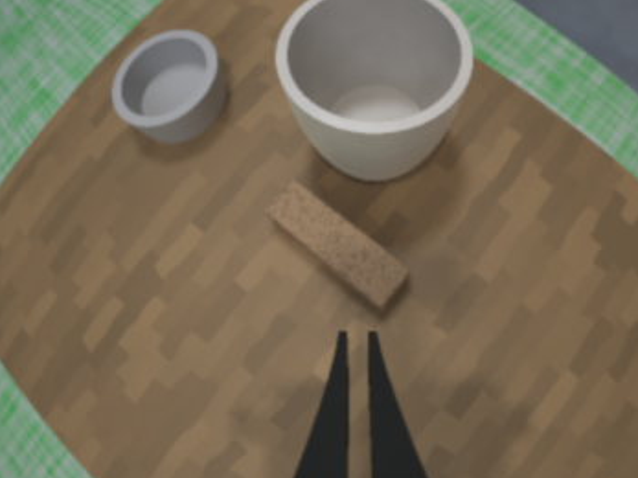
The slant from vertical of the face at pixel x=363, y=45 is 8 degrees.
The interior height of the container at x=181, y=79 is 18 millimeters.
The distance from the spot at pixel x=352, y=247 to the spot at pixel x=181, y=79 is 121 millimeters.
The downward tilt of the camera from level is 74 degrees.
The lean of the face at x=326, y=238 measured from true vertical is 90 degrees.
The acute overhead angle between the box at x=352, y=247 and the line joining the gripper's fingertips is 41 degrees.
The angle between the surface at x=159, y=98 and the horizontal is 0 degrees.
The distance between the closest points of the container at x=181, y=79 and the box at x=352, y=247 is 53 millimeters.
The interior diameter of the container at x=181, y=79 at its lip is 43 millimeters.
